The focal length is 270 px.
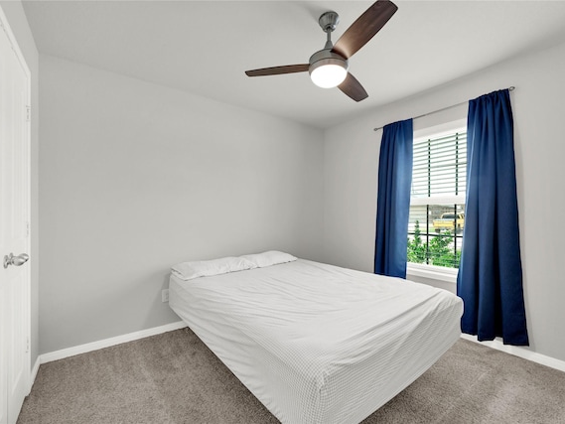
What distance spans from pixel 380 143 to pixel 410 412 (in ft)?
8.84

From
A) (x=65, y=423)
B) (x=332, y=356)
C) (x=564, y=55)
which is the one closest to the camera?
(x=332, y=356)

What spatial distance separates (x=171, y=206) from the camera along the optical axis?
9.31 feet

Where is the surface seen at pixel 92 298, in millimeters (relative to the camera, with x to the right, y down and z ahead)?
(-1651, 754, 2427)

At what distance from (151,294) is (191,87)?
6.95 feet

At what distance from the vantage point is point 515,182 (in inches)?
88.8

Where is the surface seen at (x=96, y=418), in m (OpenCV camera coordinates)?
(-1.07, 1.19, 1.60)

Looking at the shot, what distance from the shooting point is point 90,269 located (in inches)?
95.3

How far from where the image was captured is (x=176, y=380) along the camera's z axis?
1.95 m

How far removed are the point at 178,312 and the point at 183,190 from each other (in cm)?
121

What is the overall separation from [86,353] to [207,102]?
2.64 meters

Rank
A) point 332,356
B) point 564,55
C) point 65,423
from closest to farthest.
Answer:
point 332,356, point 65,423, point 564,55

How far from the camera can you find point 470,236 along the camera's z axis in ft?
8.07

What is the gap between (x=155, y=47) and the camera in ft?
7.12

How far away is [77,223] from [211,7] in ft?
6.57

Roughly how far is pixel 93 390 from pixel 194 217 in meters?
1.62

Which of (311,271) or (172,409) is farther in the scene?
(311,271)

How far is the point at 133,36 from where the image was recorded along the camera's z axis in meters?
2.05

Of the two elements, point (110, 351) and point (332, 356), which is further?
point (110, 351)

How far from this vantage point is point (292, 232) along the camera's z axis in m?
3.84

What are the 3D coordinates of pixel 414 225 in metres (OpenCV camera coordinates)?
(1.57, 0.17, 3.22)

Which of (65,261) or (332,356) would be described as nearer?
(332,356)

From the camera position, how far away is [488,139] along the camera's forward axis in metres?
2.39
